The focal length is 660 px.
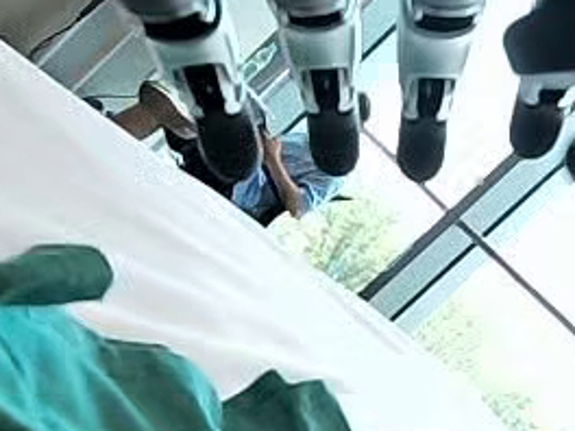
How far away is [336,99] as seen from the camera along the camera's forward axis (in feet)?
0.601

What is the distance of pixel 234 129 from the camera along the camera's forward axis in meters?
0.167

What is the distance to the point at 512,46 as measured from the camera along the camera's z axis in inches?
2.84

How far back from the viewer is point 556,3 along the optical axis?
0.199 feet

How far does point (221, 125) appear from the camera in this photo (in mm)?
166

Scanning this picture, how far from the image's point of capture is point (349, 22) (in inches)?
6.38

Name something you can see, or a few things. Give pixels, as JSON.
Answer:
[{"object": "seated person", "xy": [282, 164]}]

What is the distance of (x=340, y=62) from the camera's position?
0.567 feet

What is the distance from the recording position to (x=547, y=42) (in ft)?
0.210
